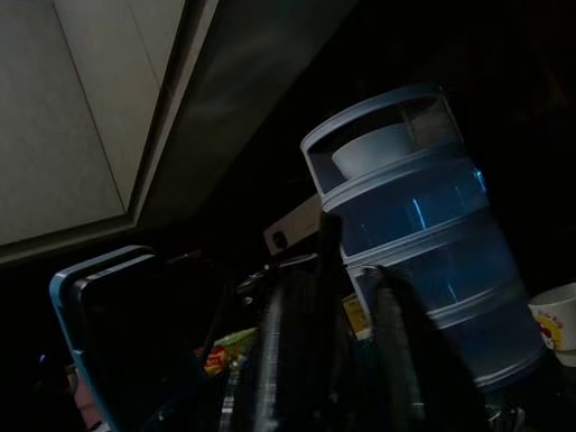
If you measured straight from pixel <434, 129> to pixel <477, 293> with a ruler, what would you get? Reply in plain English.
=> The Euclidean distance from pixel <434, 129> to pixel <477, 293> measures 22.5 centimeters.
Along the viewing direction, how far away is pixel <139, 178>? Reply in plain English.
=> Pixel <139, 178> appears at a camera distance of 111.0 centimeters.
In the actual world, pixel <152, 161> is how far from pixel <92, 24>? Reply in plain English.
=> Taking depth into account, pixel <152, 161> and pixel <92, 24> are 33.4 centimeters apart.
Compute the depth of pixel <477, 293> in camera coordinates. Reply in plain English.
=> The camera is separated from pixel <477, 293> by 55.3 centimeters.
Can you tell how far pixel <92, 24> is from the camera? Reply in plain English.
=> From where the picture was taken, pixel <92, 24> is about 100.1 centimeters away.
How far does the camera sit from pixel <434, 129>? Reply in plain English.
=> Pixel <434, 129> sits 60.3 centimeters from the camera.
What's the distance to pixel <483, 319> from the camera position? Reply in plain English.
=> The camera sees pixel <483, 319> at a depth of 54.2 centimeters.
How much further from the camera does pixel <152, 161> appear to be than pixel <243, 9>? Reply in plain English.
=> From the camera, pixel <152, 161> is more distant than pixel <243, 9> by 37.9 centimeters.
